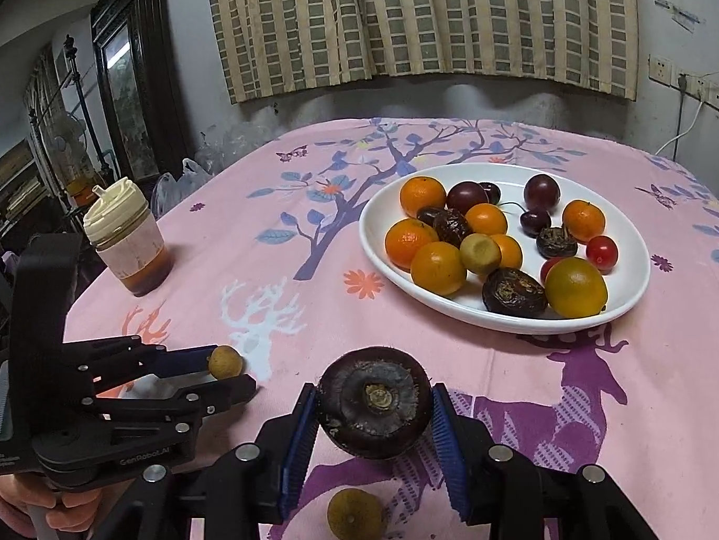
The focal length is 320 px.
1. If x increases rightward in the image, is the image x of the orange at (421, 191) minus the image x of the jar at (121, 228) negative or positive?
Positive.
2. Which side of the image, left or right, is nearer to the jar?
Left.
